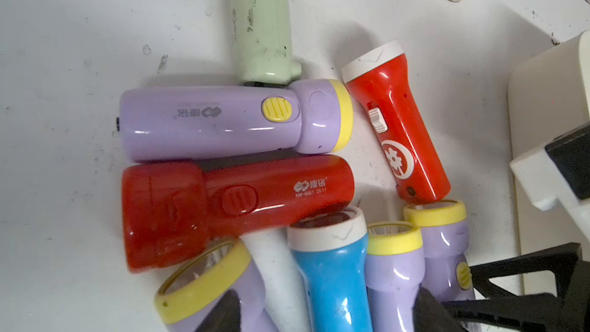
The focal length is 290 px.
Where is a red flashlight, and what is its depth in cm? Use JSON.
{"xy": [184, 205], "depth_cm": 12.6}
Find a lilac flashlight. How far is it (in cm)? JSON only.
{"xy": [176, 123], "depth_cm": 13.6}
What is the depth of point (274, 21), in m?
0.172
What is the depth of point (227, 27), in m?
0.196
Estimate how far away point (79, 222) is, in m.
0.142
